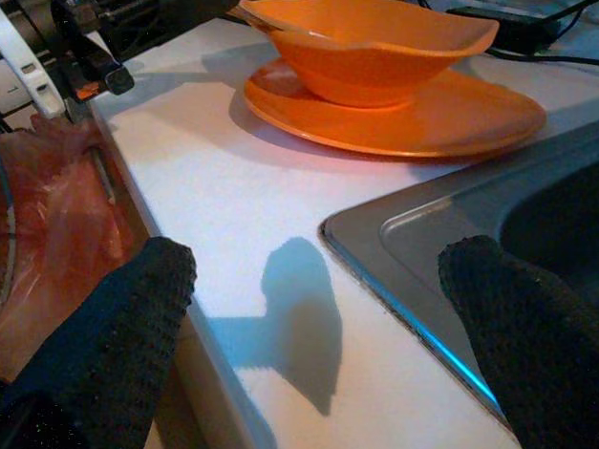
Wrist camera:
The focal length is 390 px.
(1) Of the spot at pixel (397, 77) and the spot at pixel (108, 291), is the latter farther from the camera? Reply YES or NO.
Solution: NO
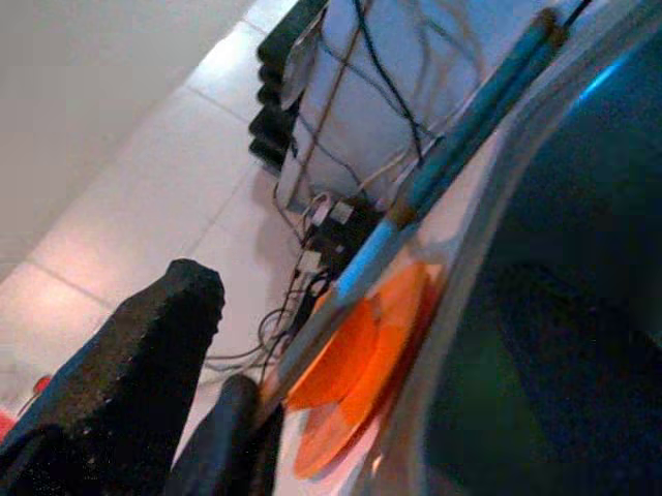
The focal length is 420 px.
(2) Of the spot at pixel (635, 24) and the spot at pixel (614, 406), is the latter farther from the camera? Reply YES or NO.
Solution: NO
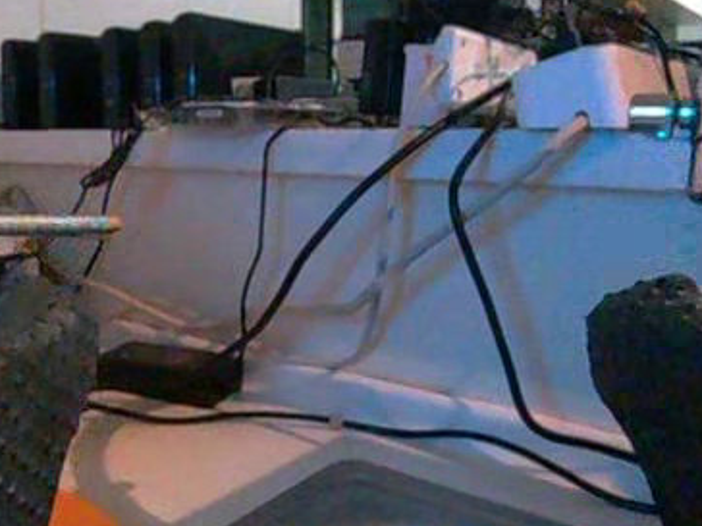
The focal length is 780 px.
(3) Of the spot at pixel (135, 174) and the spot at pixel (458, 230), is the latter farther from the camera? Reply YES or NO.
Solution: NO
